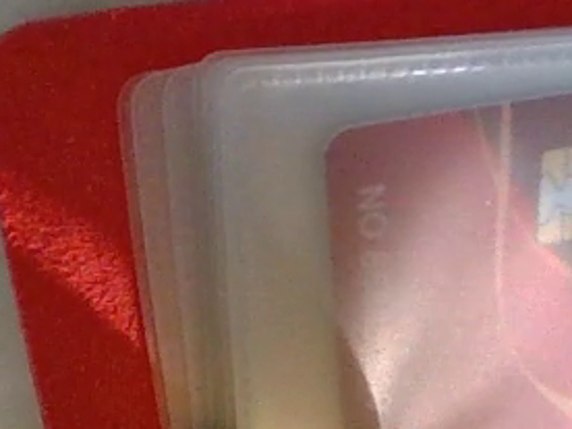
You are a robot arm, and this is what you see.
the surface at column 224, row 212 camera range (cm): 7.8
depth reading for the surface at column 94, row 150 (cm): 7.3
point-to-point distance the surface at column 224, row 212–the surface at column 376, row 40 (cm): 2.2
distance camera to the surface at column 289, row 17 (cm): 7.5
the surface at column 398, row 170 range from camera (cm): 8.3
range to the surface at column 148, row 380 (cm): 8.5
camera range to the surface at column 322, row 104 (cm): 7.7
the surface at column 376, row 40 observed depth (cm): 7.9
